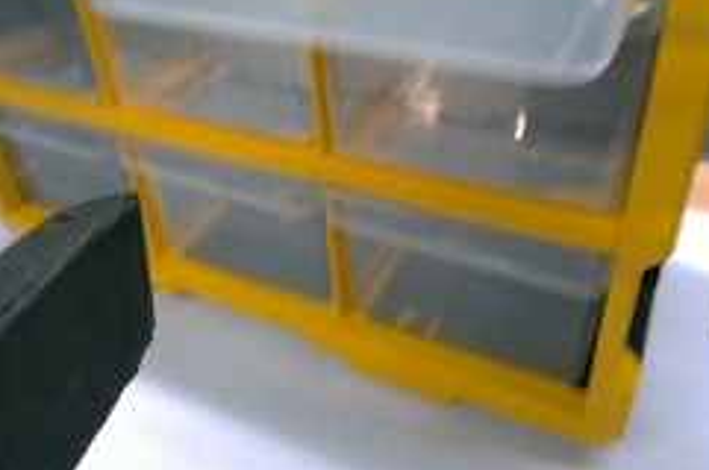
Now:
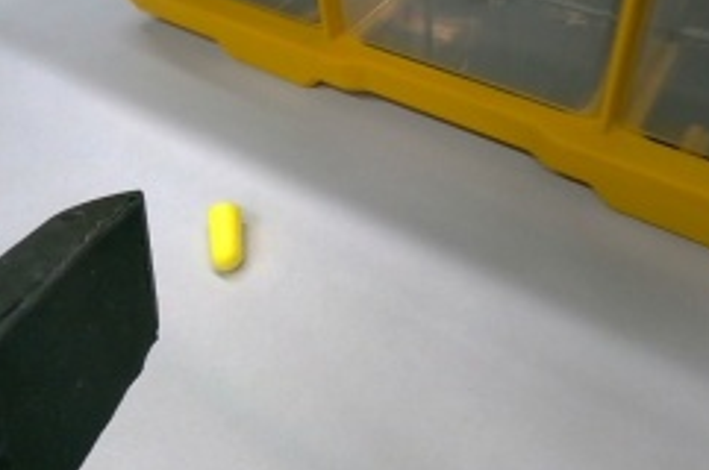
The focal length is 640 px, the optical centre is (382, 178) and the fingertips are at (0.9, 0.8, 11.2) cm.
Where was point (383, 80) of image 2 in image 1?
[197, 284]
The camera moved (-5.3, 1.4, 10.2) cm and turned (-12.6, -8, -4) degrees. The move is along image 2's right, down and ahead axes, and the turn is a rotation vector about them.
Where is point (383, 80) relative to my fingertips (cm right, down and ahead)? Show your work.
In image 1: (197, 284)
Lens distortion: small
Corrected for the turn = (197, 284) rotated by (12.6, 8, 4) degrees = (290, 132)
Shift in x = 290 − 383 = -93 px
Pixels from centre = 290 − 382 = -92 px
Depth = (focal length × move right − pixels from centre × move ahead) / shift = (640 × (-5.3) − (-92) × 10.2) / (-93) = (-3392 − (-938.4)) / (-93) = -2453.6 / (-93) = 26.4 cm
Right of the camera = (x − centre x) × depth / focal length = (383 − 382) × 26.4 / 640 = 0.0 cm
Down from the camera = (y − centre y) × depth / focal length = (80 − 178) × 26.4 / 640 = -4.0 cm
Offset = (right, down, depth) − fingertips = (0.0, -4.0, 26.4) − (0.9, 0.8, 11.2) = (-0.9, -4.8, 15.2) cm
Would closing now pinch that exact spot? no
